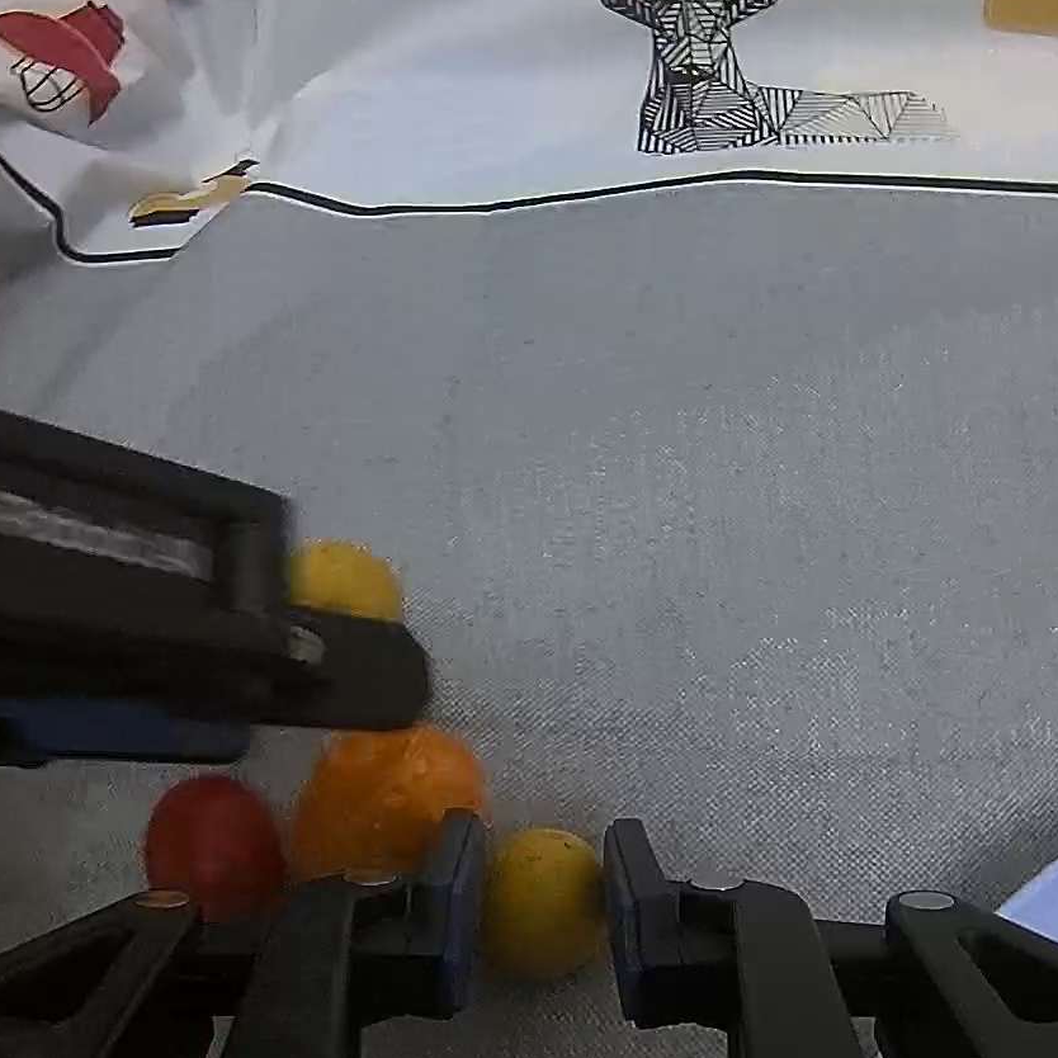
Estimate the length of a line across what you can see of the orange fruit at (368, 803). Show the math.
Actual size ≈ 3.7 cm
Opposite edges: (295, 812), (484, 789)
Apparent size = √((484 - 295)² + (812 - 789)²) = 190 px
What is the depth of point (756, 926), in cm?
8.9
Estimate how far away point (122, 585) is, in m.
0.083
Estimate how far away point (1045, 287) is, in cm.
25.3
